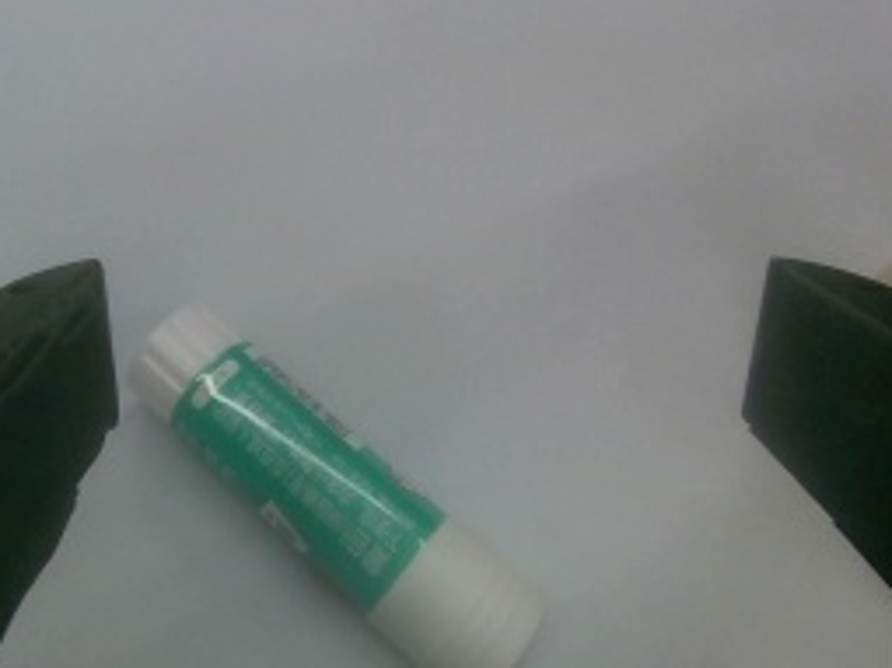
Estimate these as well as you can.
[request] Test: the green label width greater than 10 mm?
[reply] Yep
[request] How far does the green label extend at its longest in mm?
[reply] 55 mm
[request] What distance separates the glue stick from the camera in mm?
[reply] 141 mm
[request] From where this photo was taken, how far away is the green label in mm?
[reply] 147 mm
